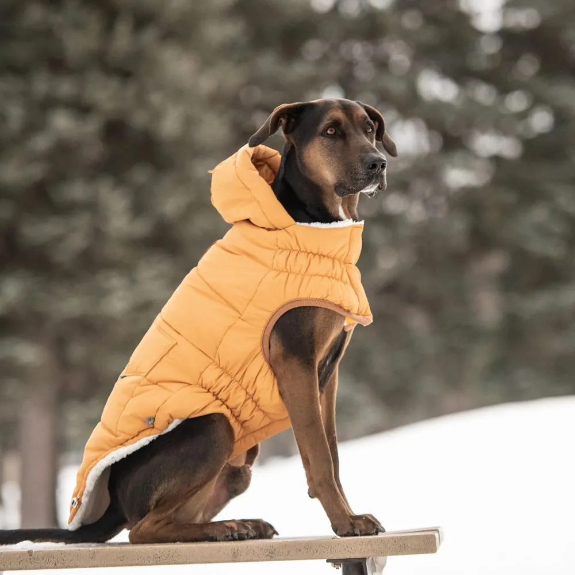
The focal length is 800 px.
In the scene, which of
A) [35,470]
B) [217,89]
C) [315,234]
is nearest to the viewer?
[315,234]

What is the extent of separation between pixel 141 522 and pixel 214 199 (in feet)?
4.59

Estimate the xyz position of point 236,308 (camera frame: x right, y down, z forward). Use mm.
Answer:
(-207, 85, 3238)

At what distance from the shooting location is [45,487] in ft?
33.5

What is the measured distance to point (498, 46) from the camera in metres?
18.3

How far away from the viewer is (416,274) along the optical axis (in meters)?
17.3

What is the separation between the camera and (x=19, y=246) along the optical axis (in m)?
9.87

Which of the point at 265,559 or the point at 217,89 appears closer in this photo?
the point at 265,559

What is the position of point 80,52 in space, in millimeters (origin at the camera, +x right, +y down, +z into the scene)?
(-2577, -2928, 9914)

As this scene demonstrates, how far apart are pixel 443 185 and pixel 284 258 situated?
14.2m

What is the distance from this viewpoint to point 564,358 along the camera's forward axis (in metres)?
16.7

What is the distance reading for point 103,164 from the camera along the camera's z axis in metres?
10.6

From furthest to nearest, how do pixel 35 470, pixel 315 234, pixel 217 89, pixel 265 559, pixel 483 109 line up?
pixel 483 109, pixel 217 89, pixel 35 470, pixel 315 234, pixel 265 559

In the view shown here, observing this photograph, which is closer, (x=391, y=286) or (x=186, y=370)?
(x=186, y=370)

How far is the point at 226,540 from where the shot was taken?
3.05m

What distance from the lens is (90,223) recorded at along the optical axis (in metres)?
9.56

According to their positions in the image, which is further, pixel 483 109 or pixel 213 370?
pixel 483 109

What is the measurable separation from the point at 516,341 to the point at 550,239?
7.73ft

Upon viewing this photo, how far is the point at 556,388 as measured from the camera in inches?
649

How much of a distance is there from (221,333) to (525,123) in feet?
49.8

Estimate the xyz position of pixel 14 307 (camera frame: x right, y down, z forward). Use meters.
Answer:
(-3.21, 0.24, 9.37)

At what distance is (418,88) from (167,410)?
47.8 ft

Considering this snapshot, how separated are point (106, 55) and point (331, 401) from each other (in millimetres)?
7989
